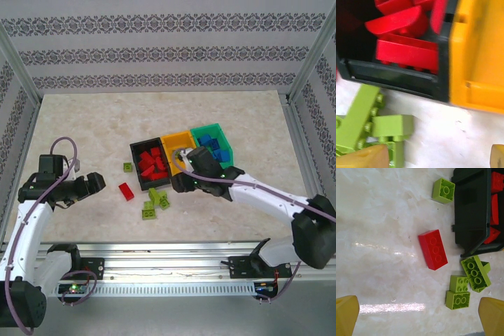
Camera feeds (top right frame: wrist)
please estimate depth for the black bin seen at (396, 78)
[millimeters] Roughly is fine. Digits only.
183
Under 70 millimetres from the camera, the spot at pixel (390, 45)? Yes or no?
No
Find the distance between the spot at pixel (423, 167) and the camera. [millimeters] Roughly is fine. Digits only.
195
